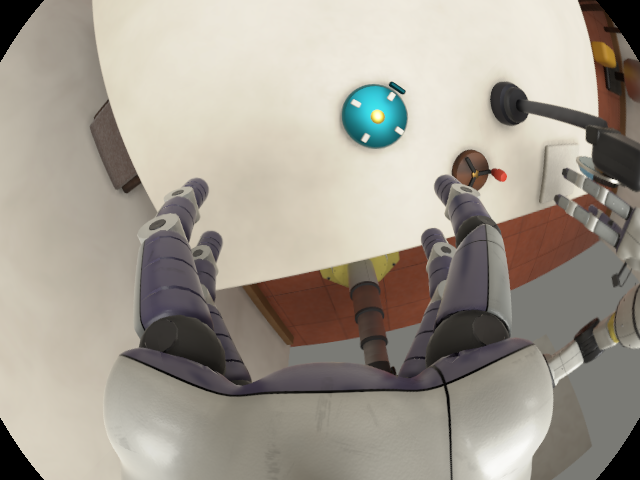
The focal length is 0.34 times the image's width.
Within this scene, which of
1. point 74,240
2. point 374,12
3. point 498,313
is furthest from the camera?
point 74,240

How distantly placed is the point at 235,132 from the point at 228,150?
0.04 metres

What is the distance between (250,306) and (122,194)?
123.8 centimetres

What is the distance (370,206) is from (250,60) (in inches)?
15.13

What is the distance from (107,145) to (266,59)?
0.83 m

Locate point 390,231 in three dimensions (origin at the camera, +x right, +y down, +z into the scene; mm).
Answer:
(164, -20, 494)

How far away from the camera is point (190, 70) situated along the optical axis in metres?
0.29

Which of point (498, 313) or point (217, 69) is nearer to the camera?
point (498, 313)

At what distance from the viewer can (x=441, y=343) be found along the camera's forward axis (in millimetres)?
54

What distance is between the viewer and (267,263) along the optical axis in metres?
0.55

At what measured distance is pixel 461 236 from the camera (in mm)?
108

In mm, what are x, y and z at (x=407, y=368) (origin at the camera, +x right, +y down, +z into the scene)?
(48, 70, 99)

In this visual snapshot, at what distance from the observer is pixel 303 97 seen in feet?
1.11

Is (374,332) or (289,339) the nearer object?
(374,332)

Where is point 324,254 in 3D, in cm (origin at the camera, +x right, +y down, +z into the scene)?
(1.1, 3.5, 53.2)

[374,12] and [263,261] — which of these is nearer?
[374,12]

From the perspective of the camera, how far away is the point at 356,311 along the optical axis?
104.7 centimetres

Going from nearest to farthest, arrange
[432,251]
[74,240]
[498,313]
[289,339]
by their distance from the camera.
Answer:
[498,313] → [432,251] → [74,240] → [289,339]

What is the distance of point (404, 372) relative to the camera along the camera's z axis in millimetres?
99

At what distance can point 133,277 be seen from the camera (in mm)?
705

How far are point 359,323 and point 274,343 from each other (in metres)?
1.17

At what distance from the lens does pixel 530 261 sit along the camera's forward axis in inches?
61.63

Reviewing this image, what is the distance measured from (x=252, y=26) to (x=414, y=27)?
0.30m
